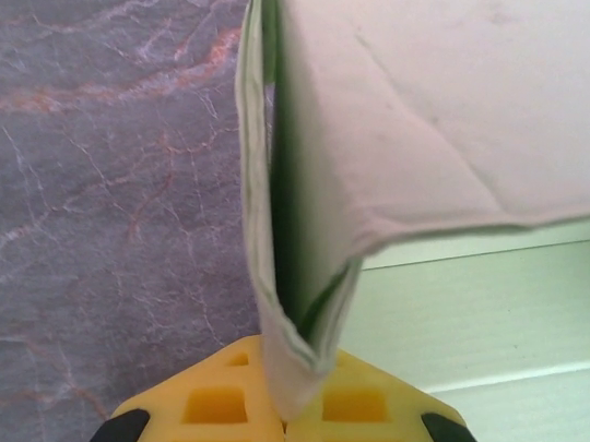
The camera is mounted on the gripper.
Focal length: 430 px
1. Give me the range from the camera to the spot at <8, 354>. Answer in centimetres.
13.1 cm
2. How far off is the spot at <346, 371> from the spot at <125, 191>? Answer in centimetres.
11.1 cm
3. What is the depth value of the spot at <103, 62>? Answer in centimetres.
16.3 cm
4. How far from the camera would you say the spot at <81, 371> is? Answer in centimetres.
13.6 cm
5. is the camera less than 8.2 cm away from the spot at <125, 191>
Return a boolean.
false
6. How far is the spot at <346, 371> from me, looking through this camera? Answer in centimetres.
7.7 cm
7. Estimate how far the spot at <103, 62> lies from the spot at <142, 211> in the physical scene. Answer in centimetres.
6.3 cm
